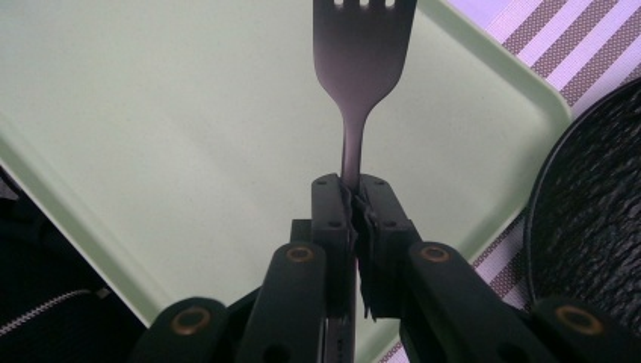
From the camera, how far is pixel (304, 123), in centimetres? 21.3 cm.
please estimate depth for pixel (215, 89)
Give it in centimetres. 22.0 cm.
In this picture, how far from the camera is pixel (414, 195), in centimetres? 20.4 cm.
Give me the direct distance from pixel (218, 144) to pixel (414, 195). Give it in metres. 0.131 m.
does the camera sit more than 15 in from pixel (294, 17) No.
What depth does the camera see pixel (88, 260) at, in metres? 0.205 m.
